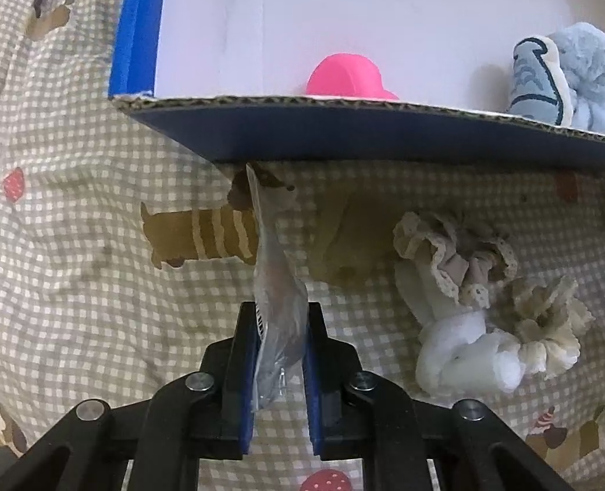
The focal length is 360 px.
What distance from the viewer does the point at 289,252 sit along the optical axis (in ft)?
0.535

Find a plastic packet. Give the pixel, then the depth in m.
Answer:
[275,287], 0.114 m

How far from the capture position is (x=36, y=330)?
14.3 centimetres

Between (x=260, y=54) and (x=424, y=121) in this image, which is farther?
(x=260, y=54)

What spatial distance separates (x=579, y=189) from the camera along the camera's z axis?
18.4cm

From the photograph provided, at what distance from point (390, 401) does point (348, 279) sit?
89 mm

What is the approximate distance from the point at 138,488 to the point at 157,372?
0.349 ft

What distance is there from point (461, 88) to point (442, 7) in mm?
55

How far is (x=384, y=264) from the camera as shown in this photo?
0.537 feet

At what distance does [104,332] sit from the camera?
155mm

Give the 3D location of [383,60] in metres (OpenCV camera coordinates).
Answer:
(0.046, -0.100, 0.173)

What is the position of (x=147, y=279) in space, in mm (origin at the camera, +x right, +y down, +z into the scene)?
(-73, 17, 159)

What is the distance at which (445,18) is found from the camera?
0.172 meters

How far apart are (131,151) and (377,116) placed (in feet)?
0.461

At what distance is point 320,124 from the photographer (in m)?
0.081

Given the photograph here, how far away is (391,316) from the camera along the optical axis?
15.9 centimetres

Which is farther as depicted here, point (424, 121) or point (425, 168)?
point (425, 168)

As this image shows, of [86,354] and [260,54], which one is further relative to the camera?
[260,54]
